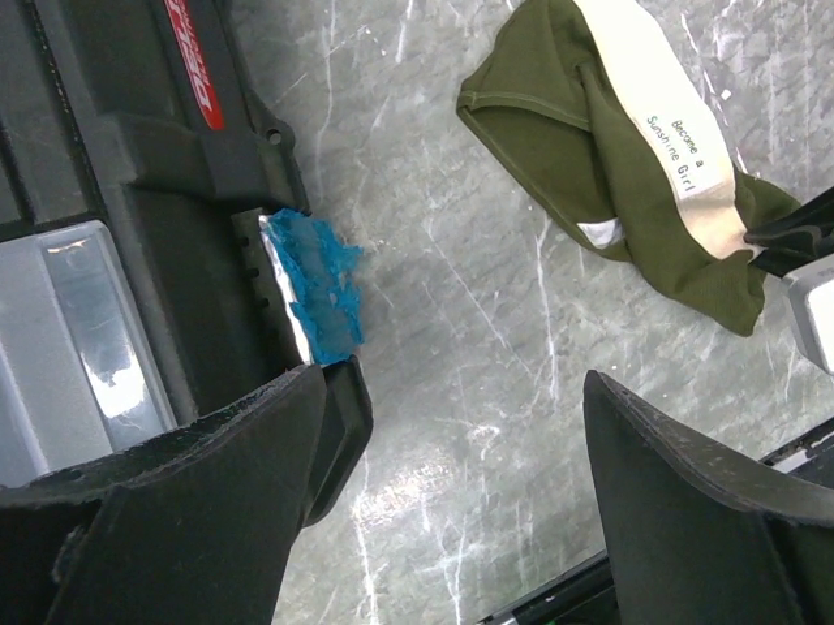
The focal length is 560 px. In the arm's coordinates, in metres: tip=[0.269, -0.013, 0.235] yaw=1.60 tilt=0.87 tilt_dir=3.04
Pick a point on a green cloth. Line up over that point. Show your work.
Green cloth: at (540, 110)
Going straight down, the gripper lands at: (416, 333)
Error right in the image ≈ 0.075 m
Error up in the image ≈ 0.142 m
Image right, in the arm's axes = (cos(yaw), sin(yaw)) = (cos(1.60), sin(1.60)) = (-0.029, 1.000)
Image up, in the arm's axes = (-sin(yaw), cos(yaw)) = (-1.000, -0.029)
Move = error right * image right + error up * image up = 0.075 * (-0.029, 1.000) + 0.142 * (-1.000, -0.029) = (-0.144, 0.071) m
Goal = tip + move = (0.269, -0.013) + (-0.144, 0.071) = (0.125, 0.058) m
Length of the move = sqrt((-0.144)^2 + 0.071^2) = 0.161 m
Lined up already (within 0.02 m)? 0.161 >= 0.02, so no
